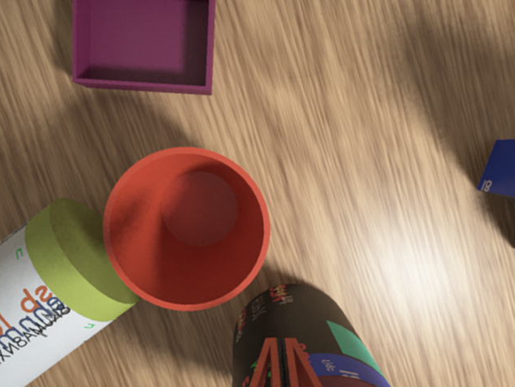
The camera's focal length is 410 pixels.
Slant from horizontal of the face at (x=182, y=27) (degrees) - 0 degrees
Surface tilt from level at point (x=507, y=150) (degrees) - 90 degrees
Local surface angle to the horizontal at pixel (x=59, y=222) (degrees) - 90 degrees
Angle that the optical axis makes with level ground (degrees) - 83 degrees
